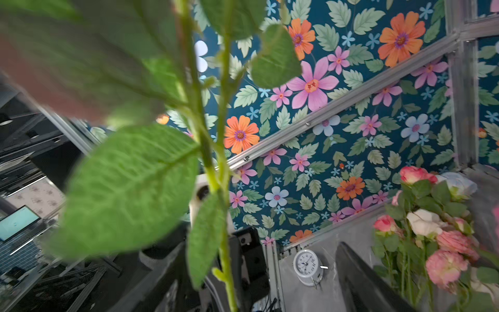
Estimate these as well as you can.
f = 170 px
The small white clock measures 0.08 meters across.
